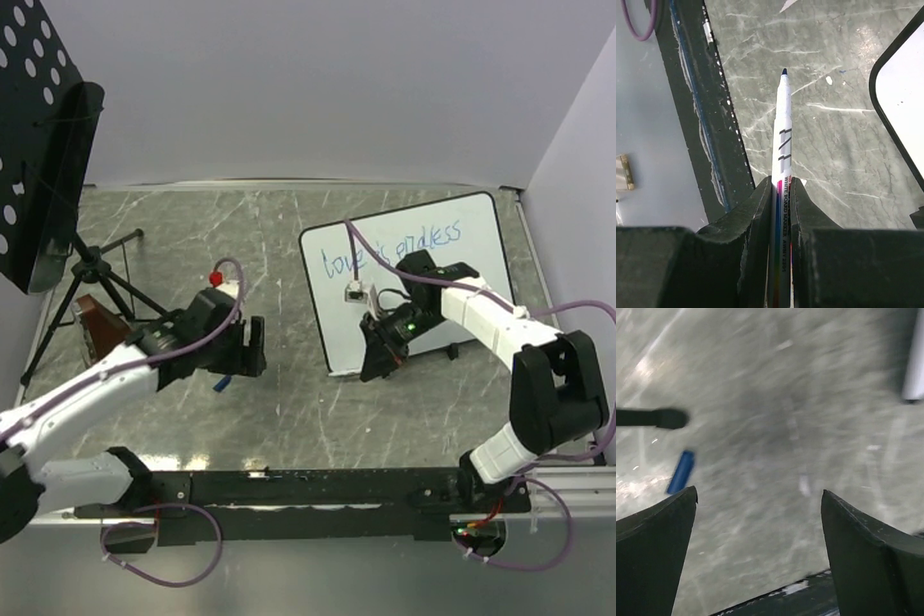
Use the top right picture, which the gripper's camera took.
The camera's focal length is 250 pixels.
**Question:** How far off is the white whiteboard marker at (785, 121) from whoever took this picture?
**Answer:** 13.6 centimetres.

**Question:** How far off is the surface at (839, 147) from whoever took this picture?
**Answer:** 23.1 centimetres.

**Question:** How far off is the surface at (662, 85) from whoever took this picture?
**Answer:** 41.3 centimetres.

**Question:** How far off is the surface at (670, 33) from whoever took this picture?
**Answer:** 37.3 centimetres.

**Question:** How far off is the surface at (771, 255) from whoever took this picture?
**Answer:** 11.0 centimetres.

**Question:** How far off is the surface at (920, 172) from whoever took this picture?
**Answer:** 16.3 centimetres.

